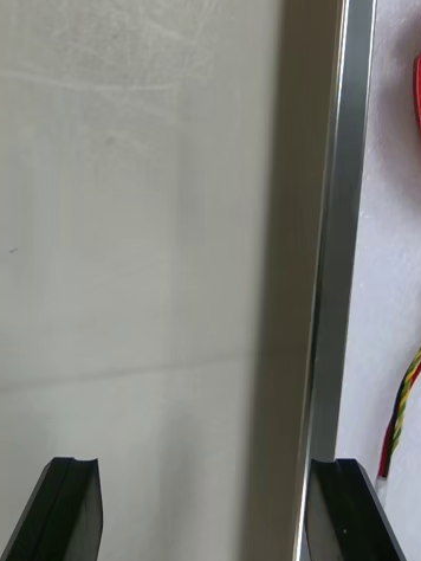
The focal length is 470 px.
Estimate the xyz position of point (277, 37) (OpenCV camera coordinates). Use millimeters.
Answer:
(23, -85, 156)

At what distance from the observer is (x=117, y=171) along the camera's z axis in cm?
14.9

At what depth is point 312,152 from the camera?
0.17m

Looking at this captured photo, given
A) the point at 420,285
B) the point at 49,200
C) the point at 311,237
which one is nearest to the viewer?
the point at 49,200

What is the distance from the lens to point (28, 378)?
15.4 centimetres

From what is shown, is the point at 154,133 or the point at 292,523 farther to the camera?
the point at 292,523

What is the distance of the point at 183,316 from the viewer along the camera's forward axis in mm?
166

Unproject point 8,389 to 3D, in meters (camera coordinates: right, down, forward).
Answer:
(-0.065, 0.035, 0.152)

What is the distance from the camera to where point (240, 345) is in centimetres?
17.6

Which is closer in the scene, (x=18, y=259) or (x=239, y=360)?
(x=18, y=259)

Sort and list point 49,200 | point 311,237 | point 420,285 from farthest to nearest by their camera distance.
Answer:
1. point 420,285
2. point 311,237
3. point 49,200

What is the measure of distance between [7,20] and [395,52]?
13.7 centimetres

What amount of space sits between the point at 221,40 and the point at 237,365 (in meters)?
0.12

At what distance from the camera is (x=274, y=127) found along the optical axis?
163 mm

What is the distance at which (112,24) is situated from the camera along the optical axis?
5.48 inches

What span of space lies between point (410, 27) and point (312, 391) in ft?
0.47

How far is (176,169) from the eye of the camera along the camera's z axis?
0.15 meters

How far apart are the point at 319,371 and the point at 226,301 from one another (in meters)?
0.04

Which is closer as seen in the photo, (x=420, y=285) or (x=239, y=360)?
(x=239, y=360)

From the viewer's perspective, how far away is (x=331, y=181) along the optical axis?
0.515 ft

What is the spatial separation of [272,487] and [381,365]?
6.7 cm

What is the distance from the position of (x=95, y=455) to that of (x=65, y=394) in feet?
0.08

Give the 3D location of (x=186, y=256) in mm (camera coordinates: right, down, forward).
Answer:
(-8, -9, 162)
